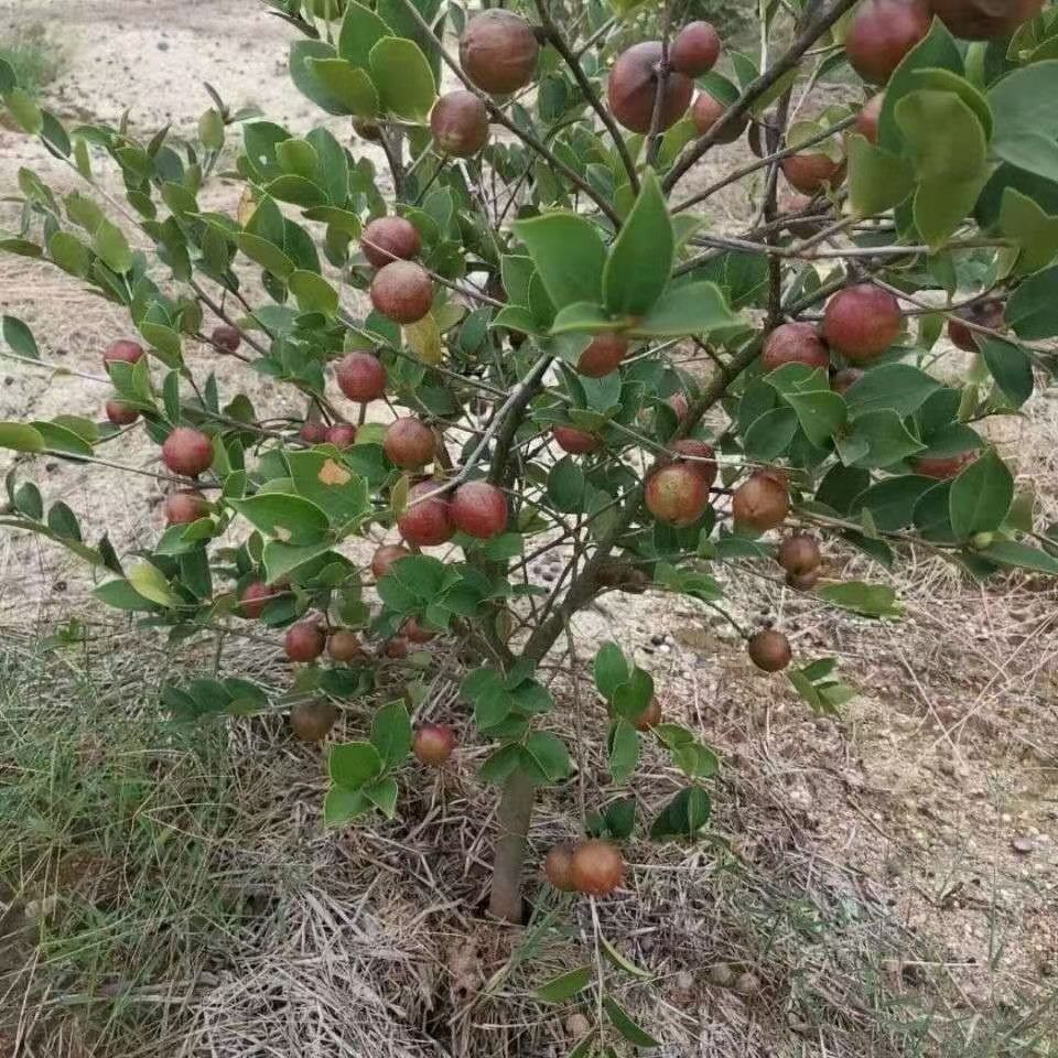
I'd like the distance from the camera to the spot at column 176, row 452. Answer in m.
0.882
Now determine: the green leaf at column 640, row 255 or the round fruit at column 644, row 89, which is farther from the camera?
round fruit
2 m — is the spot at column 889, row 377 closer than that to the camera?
Yes
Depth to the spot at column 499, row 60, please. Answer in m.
0.621
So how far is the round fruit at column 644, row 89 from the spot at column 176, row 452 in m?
0.365
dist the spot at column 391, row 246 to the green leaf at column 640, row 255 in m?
0.274
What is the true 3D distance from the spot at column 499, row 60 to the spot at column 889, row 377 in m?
0.222
